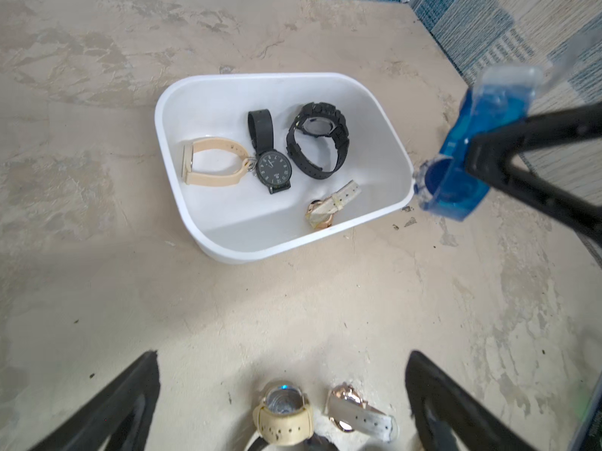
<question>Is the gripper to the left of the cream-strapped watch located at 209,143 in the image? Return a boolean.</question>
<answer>false</answer>
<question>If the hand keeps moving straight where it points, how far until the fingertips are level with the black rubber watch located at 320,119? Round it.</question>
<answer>approximately 25 centimetres</answer>
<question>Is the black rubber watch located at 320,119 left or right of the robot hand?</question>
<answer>right</answer>
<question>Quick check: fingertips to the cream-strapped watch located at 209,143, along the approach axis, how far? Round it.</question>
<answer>approximately 20 centimetres</answer>
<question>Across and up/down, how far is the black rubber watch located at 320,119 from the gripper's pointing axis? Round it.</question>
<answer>4 centimetres right; 5 centimetres up</answer>
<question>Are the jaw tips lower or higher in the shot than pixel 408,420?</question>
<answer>higher</answer>
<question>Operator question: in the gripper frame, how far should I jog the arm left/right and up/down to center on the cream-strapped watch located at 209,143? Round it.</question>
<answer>8 centimetres left; 4 centimetres up</answer>
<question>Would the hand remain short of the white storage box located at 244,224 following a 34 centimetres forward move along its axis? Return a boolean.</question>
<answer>false</answer>
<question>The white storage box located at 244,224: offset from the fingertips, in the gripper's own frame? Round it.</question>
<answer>4 centimetres left; 3 centimetres down; 16 centimetres forward</answer>
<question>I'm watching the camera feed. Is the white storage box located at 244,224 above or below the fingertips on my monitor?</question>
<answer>above</answer>
